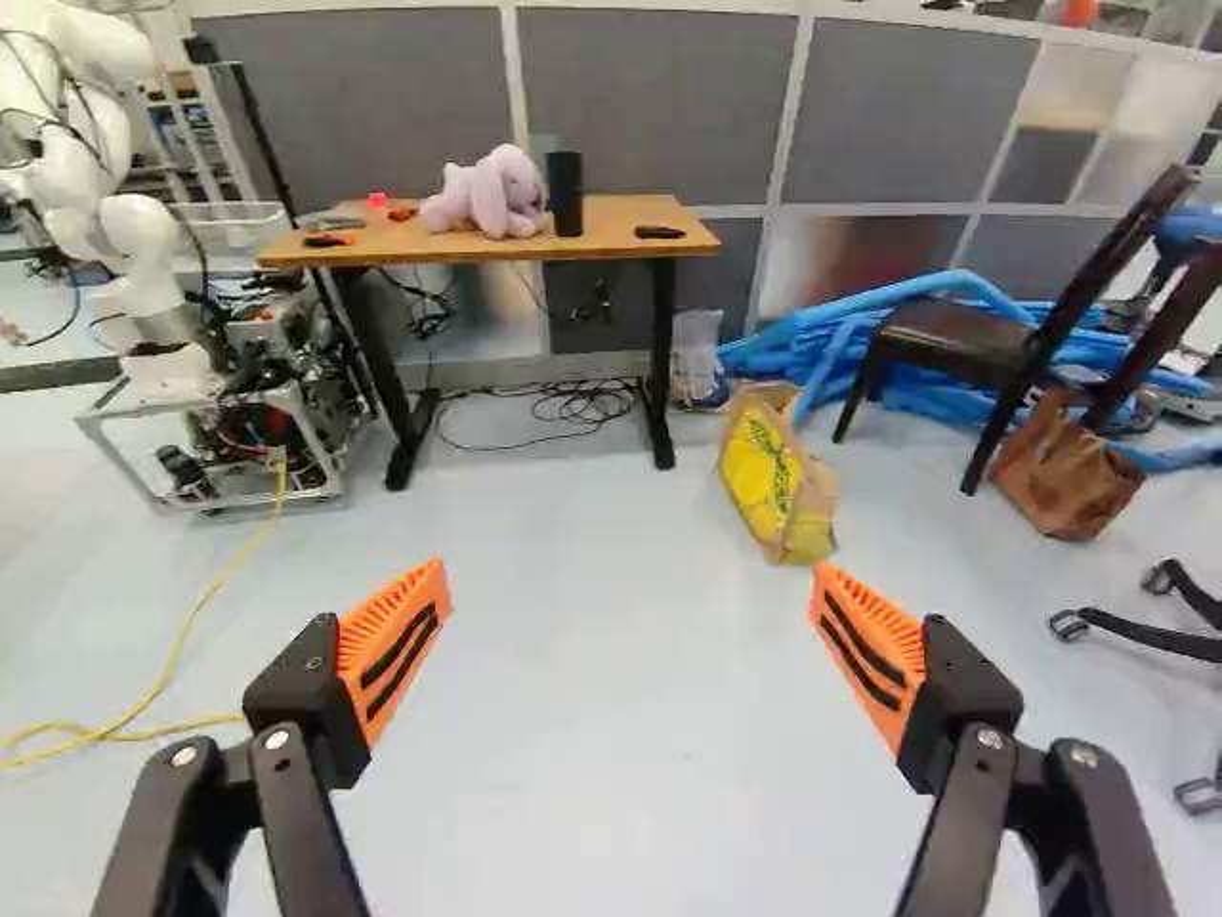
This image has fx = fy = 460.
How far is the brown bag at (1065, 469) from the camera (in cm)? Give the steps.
Real size ≈ 28.7 cm
Opposite edges: (1022, 510), (1098, 438)
Size in the image = √((1098 − 1022)² + (510 − 438)²) = 105 px
Depth = focal length × real size / size in the image = 460 × 28.7 / 105 = 125.7 cm
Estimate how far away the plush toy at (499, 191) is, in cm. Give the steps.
Real size ≈ 24.9 cm
Opposite edges: (440, 191), (543, 191)
Size in the image = 543 − 440 = 103 px
Depth = focal length × real size / size in the image = 460 × 24.9 / 103 = 111.2 cm
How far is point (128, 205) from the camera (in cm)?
87.6
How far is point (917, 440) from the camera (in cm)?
170.7
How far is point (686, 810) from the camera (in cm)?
84.3
